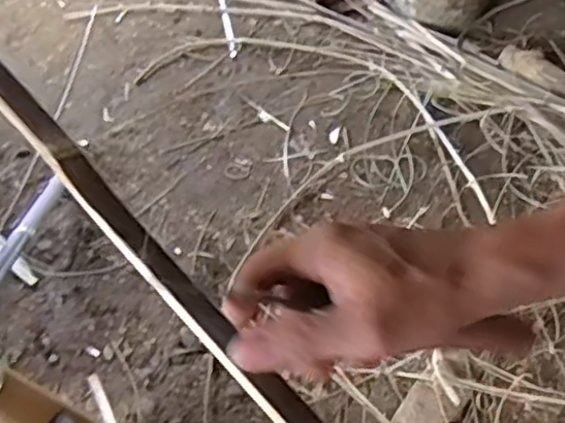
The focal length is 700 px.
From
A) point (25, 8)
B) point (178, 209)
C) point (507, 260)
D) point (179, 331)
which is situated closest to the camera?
point (507, 260)

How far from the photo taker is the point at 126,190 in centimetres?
174.5

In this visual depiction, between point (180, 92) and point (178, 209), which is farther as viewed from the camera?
point (180, 92)

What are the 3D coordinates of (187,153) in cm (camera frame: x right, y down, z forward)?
(-22.5, -14.3, 175.7)

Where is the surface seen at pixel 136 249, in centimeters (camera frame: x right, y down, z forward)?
(-7.4, 2.0, 37.9)

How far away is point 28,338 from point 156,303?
0.895 feet

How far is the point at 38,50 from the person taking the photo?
6.530 ft

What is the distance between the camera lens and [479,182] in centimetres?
154.7

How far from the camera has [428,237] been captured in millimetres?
333

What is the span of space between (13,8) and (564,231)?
2.049 meters

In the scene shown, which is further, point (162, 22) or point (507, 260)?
point (162, 22)

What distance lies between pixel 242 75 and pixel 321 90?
21.1 centimetres

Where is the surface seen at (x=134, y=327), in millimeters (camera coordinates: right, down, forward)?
(-302, 243, 1524)

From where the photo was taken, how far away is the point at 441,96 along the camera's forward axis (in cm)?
165.7

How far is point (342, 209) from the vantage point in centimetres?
160.0

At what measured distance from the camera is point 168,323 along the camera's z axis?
1527mm

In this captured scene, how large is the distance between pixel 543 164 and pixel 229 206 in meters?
0.734

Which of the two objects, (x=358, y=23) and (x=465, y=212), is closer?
(x=465, y=212)

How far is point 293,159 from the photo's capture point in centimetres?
170.1

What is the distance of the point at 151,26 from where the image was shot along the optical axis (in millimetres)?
1972

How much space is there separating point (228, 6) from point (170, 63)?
0.232 metres

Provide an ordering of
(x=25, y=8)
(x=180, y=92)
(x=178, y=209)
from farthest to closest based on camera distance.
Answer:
(x=25, y=8)
(x=180, y=92)
(x=178, y=209)

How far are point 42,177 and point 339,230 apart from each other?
1552 mm
